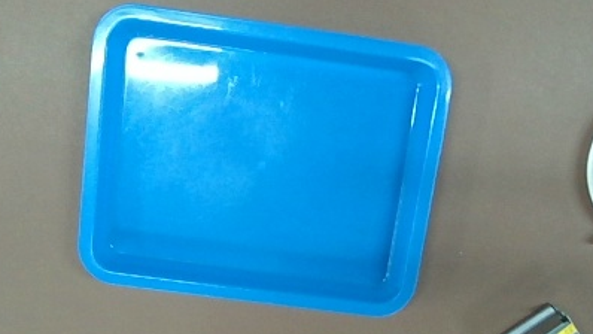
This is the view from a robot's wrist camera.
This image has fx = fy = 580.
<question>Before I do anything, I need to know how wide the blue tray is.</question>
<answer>33.2 centimeters</answer>
